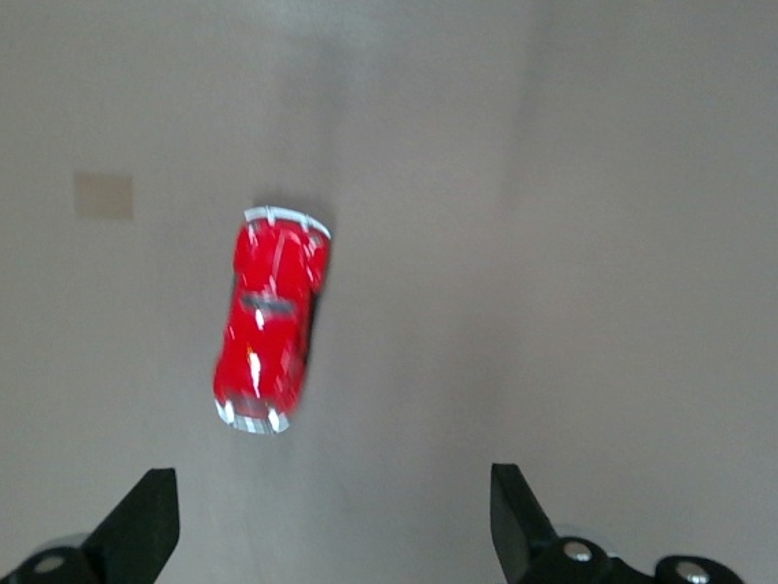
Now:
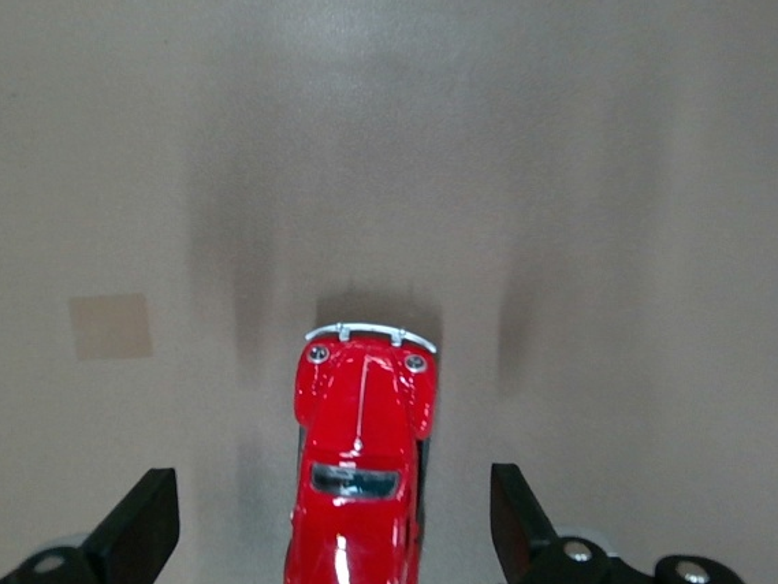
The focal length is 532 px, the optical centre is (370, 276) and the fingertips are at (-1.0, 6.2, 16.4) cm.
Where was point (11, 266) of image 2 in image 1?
[32, 144]
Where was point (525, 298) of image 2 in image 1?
[399, 211]
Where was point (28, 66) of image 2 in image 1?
out of view
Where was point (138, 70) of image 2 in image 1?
[145, 15]
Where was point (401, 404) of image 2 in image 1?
[303, 265]
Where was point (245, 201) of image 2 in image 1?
[211, 119]
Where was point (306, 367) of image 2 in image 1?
[244, 236]
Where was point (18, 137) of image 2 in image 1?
[48, 49]
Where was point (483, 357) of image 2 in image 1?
[362, 246]
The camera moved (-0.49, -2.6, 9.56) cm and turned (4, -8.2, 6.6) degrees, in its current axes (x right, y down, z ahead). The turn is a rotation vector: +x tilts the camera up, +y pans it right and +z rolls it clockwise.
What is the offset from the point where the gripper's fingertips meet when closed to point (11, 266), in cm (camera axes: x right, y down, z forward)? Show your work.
Match in image 1: (32, 144)
Lens distortion: small
Corrected for the turn = (32, 144) rotated by (-4, 8.2, -6.6) degrees = (124, 223)
Parallax in x = 124 - 11 = 113 px
Pixels from centre = 124 - 370 = -246 px
Depth = (focal length * move right - pixels from centre * move ahead) / parallax = (532 * (-0.49) - (-246) * 9.56) / 113 = (-260.68 - (-2351.76)) / 113 = 2091.08 / 113 = 18.5 cm
Right of the camera = (x - centre x) * depth / focal length = (11 - 370) * 18.5 / 532 = -12.5 cm
Down from the camera = (y - centre y) * depth / focal length = (266 - 276) * 18.5 / 532 = -0.3 cm
Offset = (right, down, depth) - fingertips = (-12.5, -0.3, 18.5) - (-1.0, 6.2, 16.4) = (-11.5, -6.5, 2.1) cm
Would the fingertips close on that exact spot? no
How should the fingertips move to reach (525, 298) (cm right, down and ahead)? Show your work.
Match in image 1: (399, 211)
Lens distortion: small
Corrected for the turn = (399, 211) rotated by (-4, 8.2, -6.6) degrees = (470, 240)
Parallax in y = 240 - 298 = -58 px
Pixels from centre = 240 - 276 = -36 px
Depth = (focal length * move down - pixels from centre * move ahead) / parallax = (532 * (-2.6) - (-36) * 9.56) / (-58) = (-1383.2 - (-344.16)) / (-58) = -1039.04 / (-58) = 17.9 cm
Right of the camera = (x - centre x) * depth / focal length = (525 - 370) * 17.9 / 532 = 5.2 cm
Down from the camera = (y - centre y) * depth / focal length = (298 - 276) * 17.9 / 532 = 0.7 cm
Offset = (right, down, depth) - fingertips = (5.2, 0.7, 17.9) - (-1.0, 6.2, 16.4) = (6.2, -5.5, 1.5) cm
Would the fingertips close on that exact spot? no
